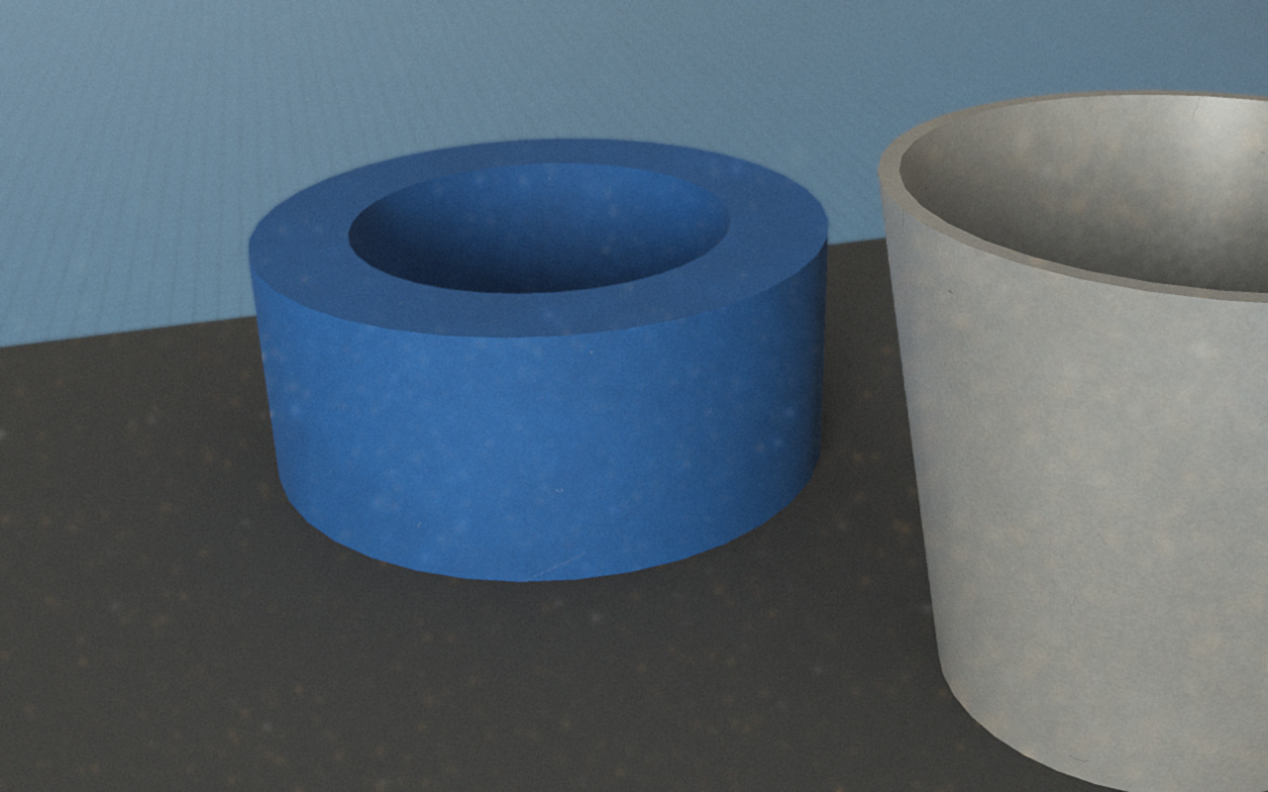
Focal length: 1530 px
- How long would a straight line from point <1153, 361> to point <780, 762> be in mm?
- about 86 millimetres
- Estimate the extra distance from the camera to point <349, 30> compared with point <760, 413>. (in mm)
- about 3321 millimetres
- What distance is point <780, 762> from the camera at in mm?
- about 230 millimetres
